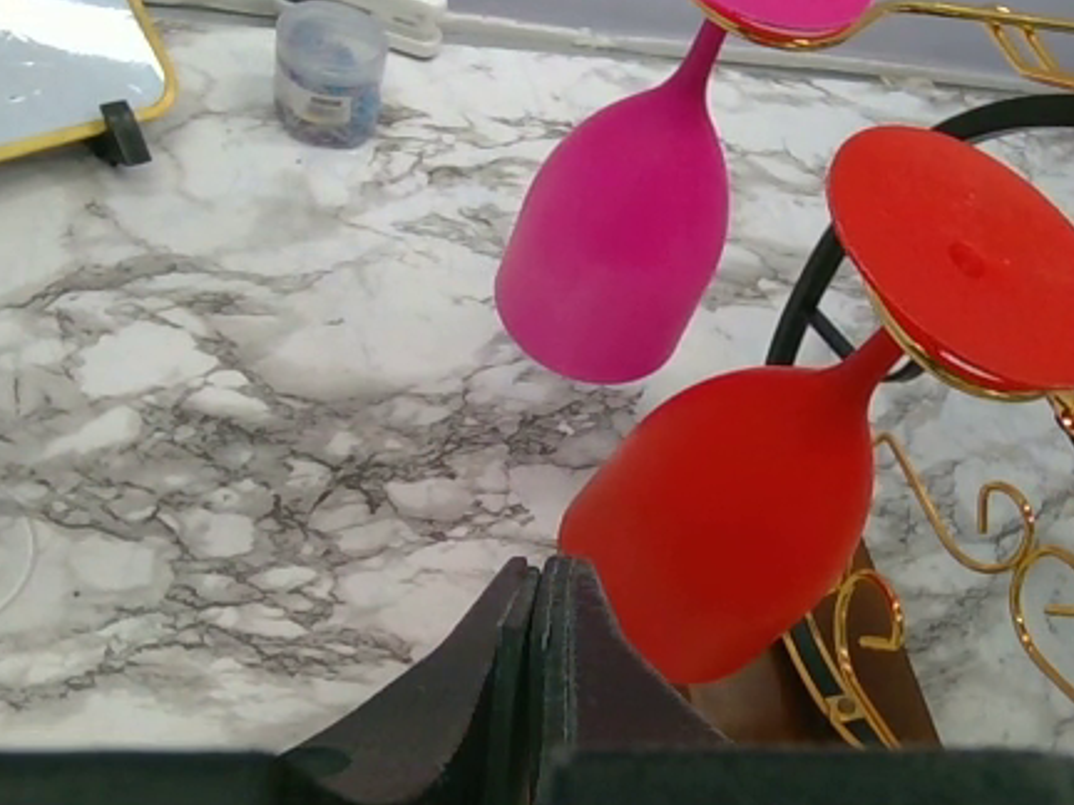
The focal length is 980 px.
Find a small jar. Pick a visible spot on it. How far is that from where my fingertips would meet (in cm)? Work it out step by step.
Where the fingertips would meet: at (543, 579), depth: about 14.9 cm
Small jar: at (329, 40), depth: about 53.1 cm
Ahead = object depth - fingertip depth = 53.1 - 14.9 = 38.2 cm
Right of the fingertips: about -13.6 cm
Down from the fingertips: about -24.7 cm
Total distance = sqrt(ahead^2 + right^2 + down^2) = sqrt(38.2^2 + (-13.6)^2 + (-24.7)^2) = 47.5 cm
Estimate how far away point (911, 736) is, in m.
0.445
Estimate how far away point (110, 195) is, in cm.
48.8
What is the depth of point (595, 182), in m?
0.333
